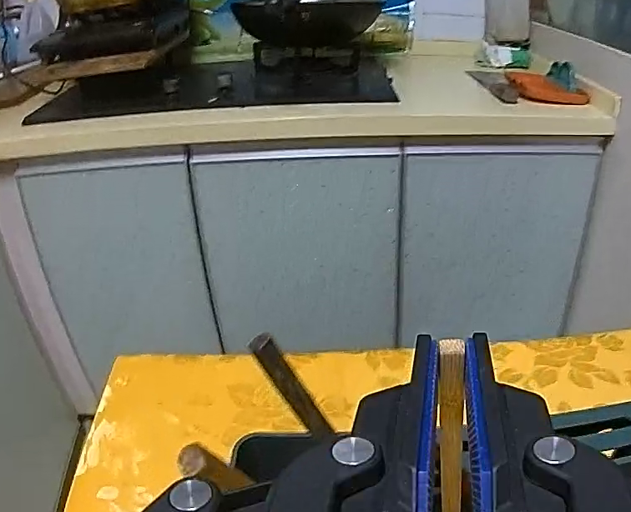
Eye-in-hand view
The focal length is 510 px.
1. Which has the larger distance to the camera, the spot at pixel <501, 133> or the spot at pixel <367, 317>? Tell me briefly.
Farther: the spot at pixel <367, 317>
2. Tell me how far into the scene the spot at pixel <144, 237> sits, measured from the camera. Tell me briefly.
Its depth is about 92.7 cm.
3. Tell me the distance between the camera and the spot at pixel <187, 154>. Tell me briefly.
Close to 84.9 cm.
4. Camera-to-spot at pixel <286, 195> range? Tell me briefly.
About 88.5 cm.
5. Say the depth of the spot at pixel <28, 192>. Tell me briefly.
Roughly 87.8 cm.
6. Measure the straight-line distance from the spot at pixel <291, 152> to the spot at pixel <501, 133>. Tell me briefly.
~35.8 cm
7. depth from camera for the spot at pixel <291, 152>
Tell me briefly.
The depth is 84.4 cm.
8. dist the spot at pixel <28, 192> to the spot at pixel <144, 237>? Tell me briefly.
The distance is about 25.8 cm.
